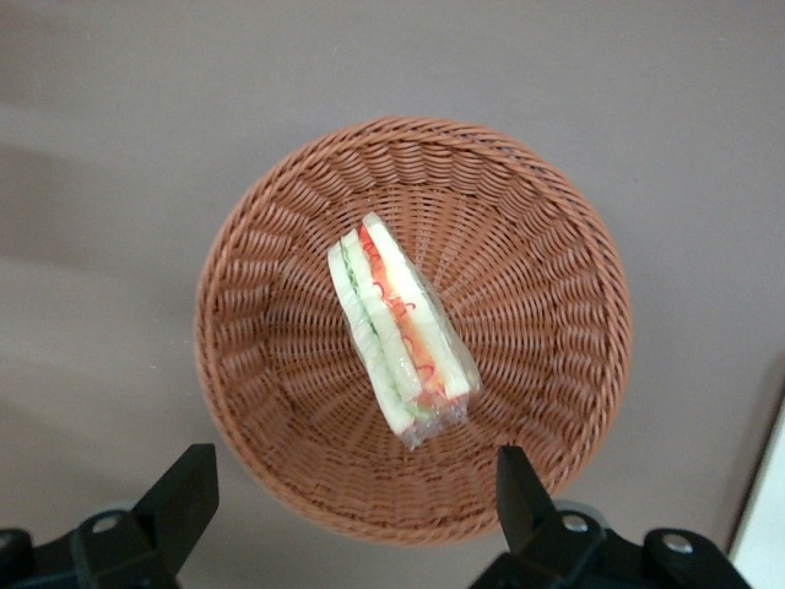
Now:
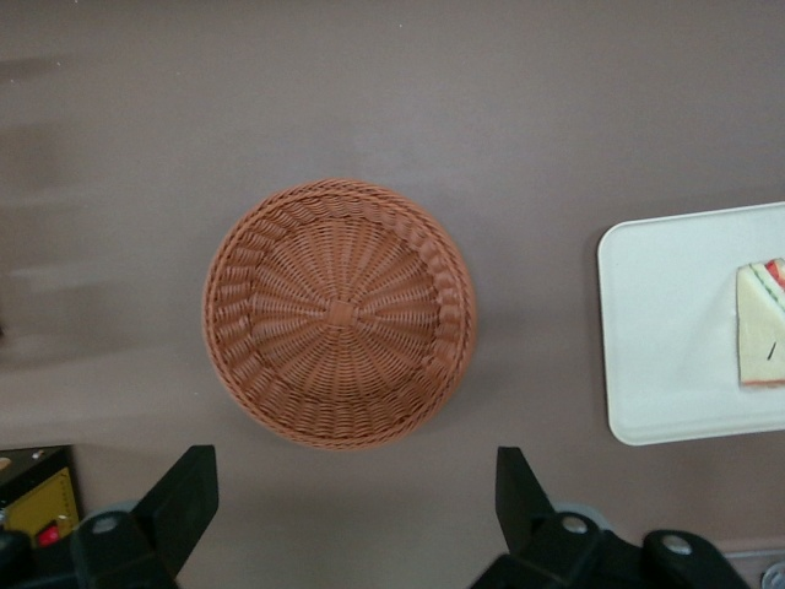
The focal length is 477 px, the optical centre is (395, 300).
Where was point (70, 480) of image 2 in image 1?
out of view
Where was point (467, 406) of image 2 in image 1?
hidden
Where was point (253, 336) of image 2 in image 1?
[267, 318]
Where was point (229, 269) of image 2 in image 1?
[274, 208]
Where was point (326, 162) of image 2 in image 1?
[469, 107]
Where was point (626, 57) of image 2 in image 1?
out of view
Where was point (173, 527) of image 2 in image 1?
on the gripper
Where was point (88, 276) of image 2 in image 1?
[57, 142]
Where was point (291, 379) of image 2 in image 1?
[299, 398]
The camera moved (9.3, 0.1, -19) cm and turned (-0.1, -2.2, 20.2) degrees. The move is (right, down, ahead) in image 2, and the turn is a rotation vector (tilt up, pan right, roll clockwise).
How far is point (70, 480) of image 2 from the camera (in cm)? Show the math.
In image 1: out of view, so can't triangulate
Estimated depth ≈ 58.7 cm
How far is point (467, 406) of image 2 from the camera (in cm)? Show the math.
In image 1: hidden, so can't triangulate
Estimated depth ≈ 57.5 cm
